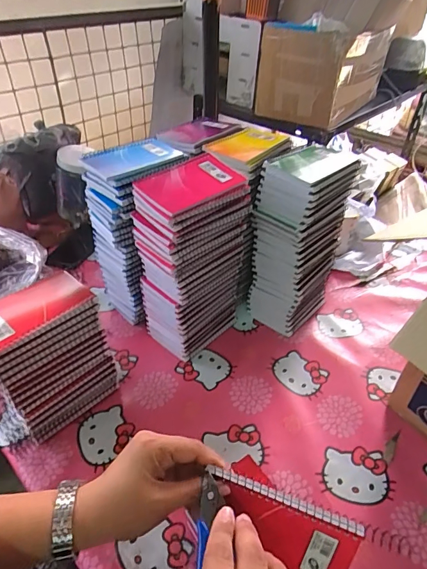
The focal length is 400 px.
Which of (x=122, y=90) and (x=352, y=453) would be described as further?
(x=122, y=90)

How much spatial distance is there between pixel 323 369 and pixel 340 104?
2.444 feet

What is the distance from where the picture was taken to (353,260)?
2.810ft

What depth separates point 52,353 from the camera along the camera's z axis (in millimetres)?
482

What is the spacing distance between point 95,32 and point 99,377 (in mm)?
908

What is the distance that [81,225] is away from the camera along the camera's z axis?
0.941 metres

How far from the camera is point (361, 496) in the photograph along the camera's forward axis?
0.494m

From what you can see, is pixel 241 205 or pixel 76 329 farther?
pixel 241 205

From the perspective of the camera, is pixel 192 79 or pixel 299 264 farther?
pixel 192 79

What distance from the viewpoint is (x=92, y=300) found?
0.495 metres

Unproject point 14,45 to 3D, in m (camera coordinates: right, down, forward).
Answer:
(-0.436, -0.525, 0.881)

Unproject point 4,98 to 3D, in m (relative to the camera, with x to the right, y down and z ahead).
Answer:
(-0.476, -0.424, 0.914)

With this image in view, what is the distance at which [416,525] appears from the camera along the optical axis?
1.531ft

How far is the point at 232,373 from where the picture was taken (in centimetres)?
63.4

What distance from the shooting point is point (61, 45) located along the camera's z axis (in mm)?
977

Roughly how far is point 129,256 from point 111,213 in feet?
0.278

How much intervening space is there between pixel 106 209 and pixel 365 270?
1.808 feet

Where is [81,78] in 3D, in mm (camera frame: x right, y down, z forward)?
(-345, -540, 1052)

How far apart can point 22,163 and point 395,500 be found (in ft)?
2.994

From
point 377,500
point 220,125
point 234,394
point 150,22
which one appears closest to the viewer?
point 377,500

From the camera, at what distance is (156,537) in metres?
0.454

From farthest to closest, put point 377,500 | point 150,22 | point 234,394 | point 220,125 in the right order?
point 150,22 → point 220,125 → point 234,394 → point 377,500

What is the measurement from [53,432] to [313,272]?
0.455 meters
